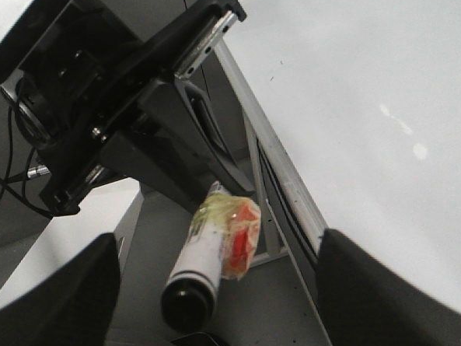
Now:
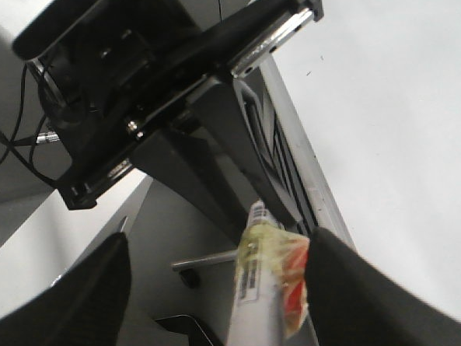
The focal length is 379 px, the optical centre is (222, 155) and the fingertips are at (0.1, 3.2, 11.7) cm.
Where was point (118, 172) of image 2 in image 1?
[93, 176]
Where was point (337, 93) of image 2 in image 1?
[297, 93]
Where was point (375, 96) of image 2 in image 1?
[330, 91]
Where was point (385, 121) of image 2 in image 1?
[341, 111]
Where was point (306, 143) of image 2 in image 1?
[277, 142]
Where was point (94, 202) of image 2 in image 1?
[77, 208]
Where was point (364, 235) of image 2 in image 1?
[336, 218]
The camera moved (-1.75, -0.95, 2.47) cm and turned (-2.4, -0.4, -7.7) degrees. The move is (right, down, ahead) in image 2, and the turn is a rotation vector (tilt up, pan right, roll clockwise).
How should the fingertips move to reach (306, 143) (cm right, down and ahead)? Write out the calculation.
Same point in image 1: (277, 142)
Lens distortion: small
With the camera's turn undone = (277, 142) rotated by (2.4, 0.4, 7.7) degrees = (282, 134)
Parallax in x = 282 - 306 = -24 px
Pixels from centre = 282 - 222 = 60 px
Depth = (focal length * move right - pixels from centre * move ahead) / parallax = (379 * (-1.75) - 60 * 2.47) / (-24) = (-663.25 - 148.2) / (-24) = -811.45 / (-24) = 33.8 cm
Right of the camera = (x - centre x) * depth / focal length = (306 - 222) * 33.8 / 379 = 7.5 cm
Down from the camera = (y - centre y) * depth / focal length = (143 - 155) * 33.8 / 379 = -1.1 cm
From the fingertips = (right, down, depth) - fingertips = (7.5, -1.1, 33.8) - (0.1, 3.2, 11.7) = (7.4, -4.3, 22.1) cm
Between the fingers? no
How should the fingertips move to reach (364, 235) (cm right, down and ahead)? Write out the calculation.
Same point in image 1: (336, 218)
Lens distortion: small
With the camera's turn undone = (336, 218) rotated by (2.4, 0.4, 7.7) degrees = (330, 217)
Parallax in x = 330 - 364 = -34 px
Pixels from centre = 330 - 222 = 108 px
Depth = (focal length * move right - pixels from centre * move ahead) / parallax = (379 * (-1.75) - 108 * 2.47) / (-34) = (-663.25 - 266.76) / (-34) = -930.01 / (-34) = 27.4 cm
Right of the camera = (x - centre x) * depth / focal length = (364 - 222) * 27.4 / 379 = 10.3 cm
Down from the camera = (y - centre y) * depth / focal length = (235 - 155) * 27.4 / 379 = 5.8 cm
From the fingertips = (right, down, depth) - fingertips = (10.3, 5.8, 27.4) - (0.1, 3.2, 11.7) = (10.2, 2.6, 15.7) cm
Between the fingers? no
